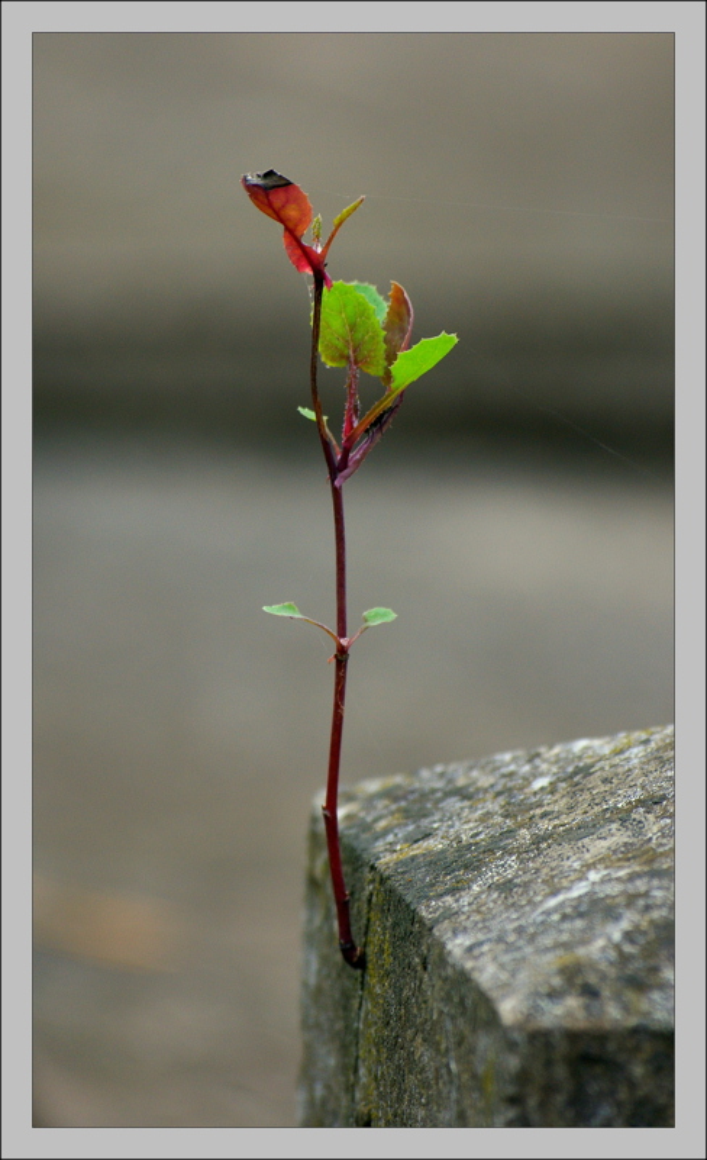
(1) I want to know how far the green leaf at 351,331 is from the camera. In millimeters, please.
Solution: 220
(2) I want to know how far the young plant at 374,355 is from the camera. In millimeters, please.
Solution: 222
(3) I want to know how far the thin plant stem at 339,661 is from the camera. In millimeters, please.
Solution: 227
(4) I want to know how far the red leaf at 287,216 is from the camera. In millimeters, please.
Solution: 212
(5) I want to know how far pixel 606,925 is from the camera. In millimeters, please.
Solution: 189
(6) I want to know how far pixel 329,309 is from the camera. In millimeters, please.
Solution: 219
